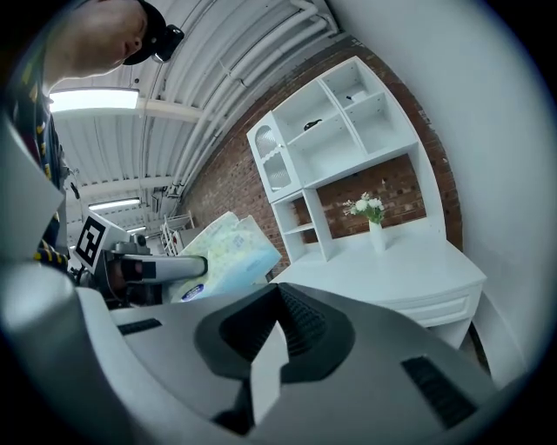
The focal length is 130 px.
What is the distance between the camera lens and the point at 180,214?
3.64 metres

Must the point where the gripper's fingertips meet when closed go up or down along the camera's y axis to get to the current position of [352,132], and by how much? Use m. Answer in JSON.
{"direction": "up", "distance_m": 0.530}

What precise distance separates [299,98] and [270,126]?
11.96 inches

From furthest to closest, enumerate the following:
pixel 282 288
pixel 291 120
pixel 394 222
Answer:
pixel 291 120, pixel 394 222, pixel 282 288

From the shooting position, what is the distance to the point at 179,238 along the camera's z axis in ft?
6.77

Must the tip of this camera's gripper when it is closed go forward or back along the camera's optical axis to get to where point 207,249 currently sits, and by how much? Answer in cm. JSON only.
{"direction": "forward", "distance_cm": 4.4}

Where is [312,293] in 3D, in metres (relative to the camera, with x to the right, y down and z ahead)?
(0.026, 0.057, 0.093)

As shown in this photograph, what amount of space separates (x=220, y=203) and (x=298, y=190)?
1609 mm

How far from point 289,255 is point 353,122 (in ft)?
3.53

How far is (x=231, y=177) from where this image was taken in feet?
5.70

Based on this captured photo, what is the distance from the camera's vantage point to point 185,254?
149 mm

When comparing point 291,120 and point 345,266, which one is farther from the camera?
point 291,120

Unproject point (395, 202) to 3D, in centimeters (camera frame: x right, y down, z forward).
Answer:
(82.7, -12.7, 75.0)

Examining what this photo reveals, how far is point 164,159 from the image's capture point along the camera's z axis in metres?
1.94

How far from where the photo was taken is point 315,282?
0.65m

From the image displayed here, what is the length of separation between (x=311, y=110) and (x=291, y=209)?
2.835 feet

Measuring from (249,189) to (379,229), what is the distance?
139.1 cm

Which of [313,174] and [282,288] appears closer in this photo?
[282,288]

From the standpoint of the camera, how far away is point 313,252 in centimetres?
108.1

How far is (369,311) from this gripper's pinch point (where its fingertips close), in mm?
77

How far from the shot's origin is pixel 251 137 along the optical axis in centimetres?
98.6

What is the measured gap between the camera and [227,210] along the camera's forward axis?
6.349 feet

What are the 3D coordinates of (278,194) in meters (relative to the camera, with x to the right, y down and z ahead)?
(-0.001, -0.185, 0.932)

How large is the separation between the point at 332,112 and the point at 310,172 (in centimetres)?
51.3

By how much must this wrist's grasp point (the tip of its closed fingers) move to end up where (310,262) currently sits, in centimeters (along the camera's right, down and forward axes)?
(23.1, 25.7, 79.9)

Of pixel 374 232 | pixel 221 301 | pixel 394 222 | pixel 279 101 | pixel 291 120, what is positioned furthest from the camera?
pixel 279 101

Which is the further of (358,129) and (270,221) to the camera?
(270,221)
